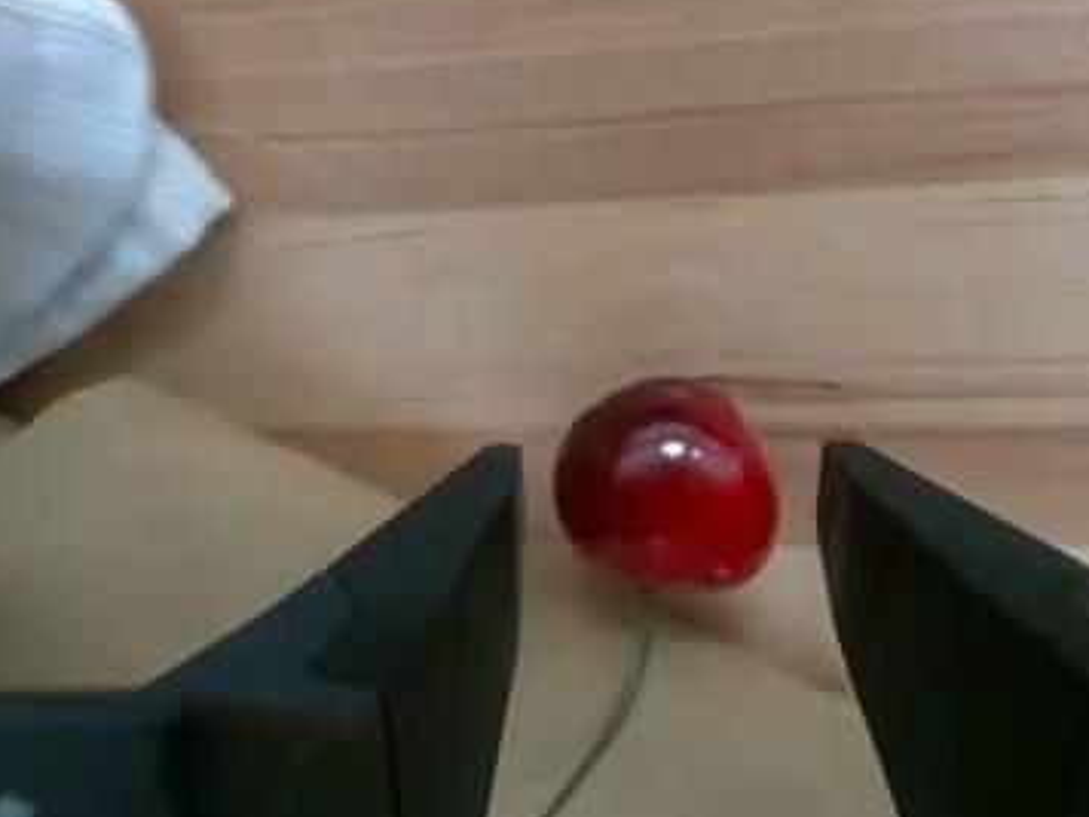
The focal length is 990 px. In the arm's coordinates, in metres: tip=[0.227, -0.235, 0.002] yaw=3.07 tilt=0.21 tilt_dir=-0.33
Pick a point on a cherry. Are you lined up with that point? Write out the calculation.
Cherry: at (662, 488)
Where the gripper would land: (687, 480)
Error right in the image ≈ -0.002 m
Error up in the image ≈ 0.001 m
Image right, in the arm's axes = (cos(yaw), sin(yaw)) = (cos(3.07), sin(3.07)) = (-0.997, 0.072)
Image up, in the arm's axes = (-sin(yaw), cos(yaw)) = (-0.072, -0.997)
Move = error right * image right + error up * image up = -0.002 * (-0.997, 0.072) + 0.001 * (-0.072, -0.997) = (0.002, -0.001) m
Target = tip + move = (0.227, -0.235) + (0.002, -0.001) = (0.229, -0.236) m
Distance to move = sqrt(0.002^2 + (-0.001)^2) = 0.002 m
Lined up (within 0.02 m)? 0.002 < 0.02, so yes
